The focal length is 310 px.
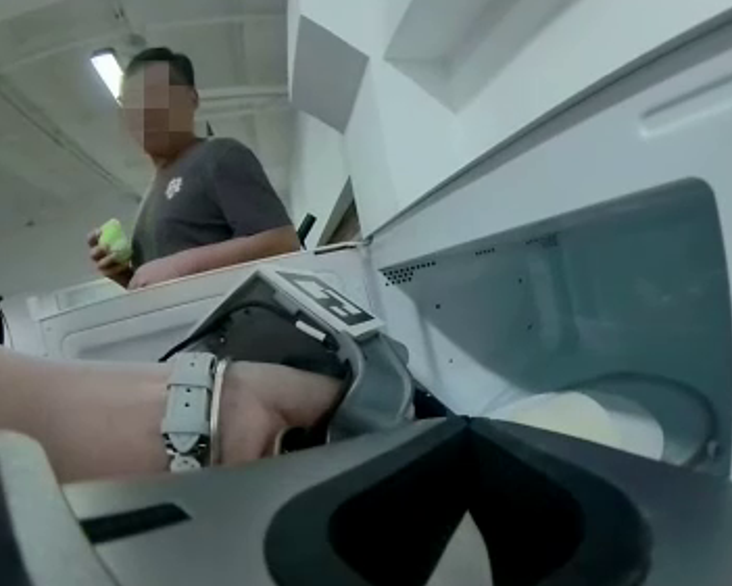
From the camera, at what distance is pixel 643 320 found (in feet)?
0.890

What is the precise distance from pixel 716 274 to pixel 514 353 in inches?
10.07

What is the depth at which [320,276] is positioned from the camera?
0.312 m

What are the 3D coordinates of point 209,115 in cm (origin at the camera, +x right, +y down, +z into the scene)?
(-163.4, -165.8, 290.2)

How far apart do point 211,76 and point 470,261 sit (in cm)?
337.9

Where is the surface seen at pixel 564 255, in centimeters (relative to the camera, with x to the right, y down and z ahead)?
(26.7, -5.0, 36.8)

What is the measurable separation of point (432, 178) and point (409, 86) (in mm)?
239

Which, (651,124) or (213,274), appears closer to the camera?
(651,124)

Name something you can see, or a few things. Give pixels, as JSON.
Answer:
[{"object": "plate", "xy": [595, 420]}]

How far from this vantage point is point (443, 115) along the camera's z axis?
2.207 ft

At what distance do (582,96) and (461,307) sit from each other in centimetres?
30.6

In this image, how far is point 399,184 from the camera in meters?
0.656

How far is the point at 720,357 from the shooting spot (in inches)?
6.92

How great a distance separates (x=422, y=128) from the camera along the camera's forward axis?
26.19 inches

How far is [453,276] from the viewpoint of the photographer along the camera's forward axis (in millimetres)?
343

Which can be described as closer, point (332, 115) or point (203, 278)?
point (203, 278)

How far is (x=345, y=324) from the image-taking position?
0.164 m

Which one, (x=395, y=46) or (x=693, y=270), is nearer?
(x=693, y=270)
